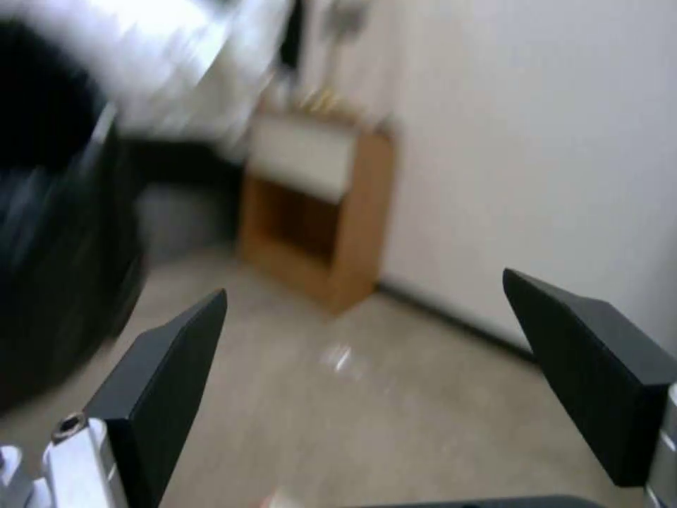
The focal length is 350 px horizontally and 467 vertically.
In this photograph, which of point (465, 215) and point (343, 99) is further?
point (343, 99)

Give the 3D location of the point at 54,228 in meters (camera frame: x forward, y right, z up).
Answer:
(0.239, -0.196, 0.011)

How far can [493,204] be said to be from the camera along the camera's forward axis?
1.086 meters

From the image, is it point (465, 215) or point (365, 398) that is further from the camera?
point (465, 215)

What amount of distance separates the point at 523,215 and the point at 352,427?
2.388 feet

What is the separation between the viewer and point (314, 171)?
40.41 inches

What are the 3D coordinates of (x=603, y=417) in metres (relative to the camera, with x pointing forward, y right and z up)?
(0.085, 0.065, -0.031)

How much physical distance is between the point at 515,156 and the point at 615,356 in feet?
3.597

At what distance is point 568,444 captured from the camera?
786 mm

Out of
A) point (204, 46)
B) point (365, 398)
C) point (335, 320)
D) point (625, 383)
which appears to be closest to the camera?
point (625, 383)

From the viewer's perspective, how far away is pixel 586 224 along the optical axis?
964mm

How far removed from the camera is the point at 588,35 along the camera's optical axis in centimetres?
92.8

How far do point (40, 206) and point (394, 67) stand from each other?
115.9cm

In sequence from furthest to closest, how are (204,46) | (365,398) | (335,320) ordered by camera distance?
(335,320) → (204,46) → (365,398)

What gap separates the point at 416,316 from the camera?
121.3 centimetres

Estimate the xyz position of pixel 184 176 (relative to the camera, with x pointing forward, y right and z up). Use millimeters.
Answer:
(1083, -480, 170)

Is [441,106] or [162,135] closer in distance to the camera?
[162,135]

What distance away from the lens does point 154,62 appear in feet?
2.779

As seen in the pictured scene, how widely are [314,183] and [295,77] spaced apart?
567 mm

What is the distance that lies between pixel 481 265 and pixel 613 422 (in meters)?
1.112

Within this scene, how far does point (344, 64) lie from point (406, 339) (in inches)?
31.55

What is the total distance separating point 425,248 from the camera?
1213 mm

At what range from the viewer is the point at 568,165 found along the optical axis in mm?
975
